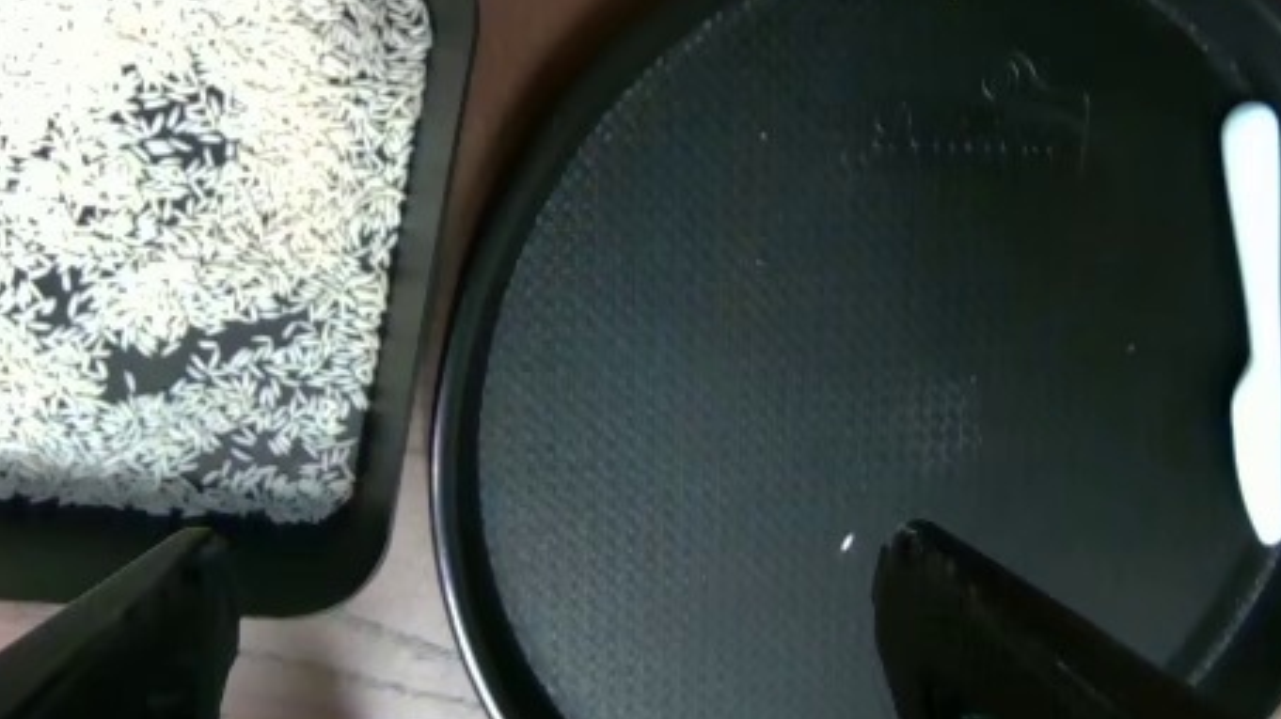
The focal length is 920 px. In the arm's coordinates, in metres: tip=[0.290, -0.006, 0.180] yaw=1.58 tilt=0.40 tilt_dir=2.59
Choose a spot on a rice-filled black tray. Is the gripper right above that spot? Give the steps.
Rice-filled black tray: at (258, 362)
Spot straight below the gripper: (423, 291)
Error right in the picture ≈ -0.048 m
Error up in the picture ≈ -0.021 m
Picture right, in the arm's axes = (cos(yaw), sin(yaw)) = (cos(1.58), sin(1.58)) = (-0.009, 1.000)
Picture up, in the arm's axes = (-sin(yaw), cos(yaw)) = (-1.000, -0.009)
Move = error right × picture right + error up × picture up = -0.048 × (-0.009, 1.000) + (-0.021) × (-1.000, -0.009) = (0.021, -0.048) m
Goal = tip + move = (0.290, -0.006) + (0.021, -0.048) = (0.311, -0.054) m
Distance to move = √(0.021² + (-0.048)²) = 0.052 m
Lined up (within 0.02 m)? 0.052 ≥ 0.02, so no
